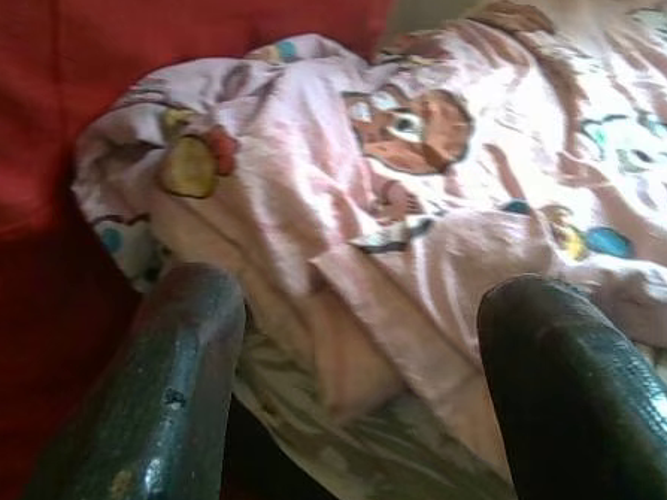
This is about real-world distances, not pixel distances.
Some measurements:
Query: I'd like to know the distance between the spot at pixel (x=654, y=347) and the spot at pixel (x=500, y=35).
Result: approx 686 mm
Query: Could you estimate how far the spot at pixel (x=646, y=15) is from the camera?
Result: Its depth is about 1214 mm.
Query: Range to the spot at pixel (x=327, y=129)?
Result: Roughly 716 mm from the viewpoint.
Query: Order the spot at pixel (x=536, y=403) and the spot at pixel (x=330, y=372) by distance to the camera: which is closest?
Result: That's the spot at pixel (x=536, y=403).
Query: What's the range from the camera to the spot at pixel (x=384, y=433)?
Result: Looks like 602 mm.
Query: What's the distance from my viewpoint to the spot at pixel (x=500, y=35)?
Result: It's 1054 mm away.
